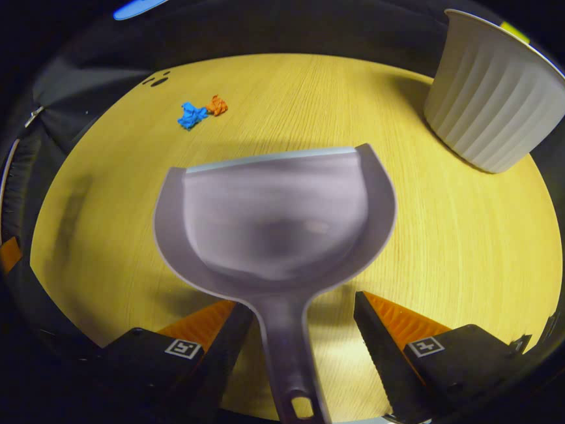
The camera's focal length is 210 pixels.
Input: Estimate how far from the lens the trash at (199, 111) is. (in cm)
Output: 26.3
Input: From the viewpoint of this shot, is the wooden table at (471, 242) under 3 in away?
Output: No
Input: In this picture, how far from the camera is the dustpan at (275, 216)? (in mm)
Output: 177
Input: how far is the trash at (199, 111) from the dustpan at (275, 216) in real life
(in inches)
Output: 9.0
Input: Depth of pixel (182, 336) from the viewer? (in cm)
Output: 8.3
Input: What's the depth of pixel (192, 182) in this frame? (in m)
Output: 0.193
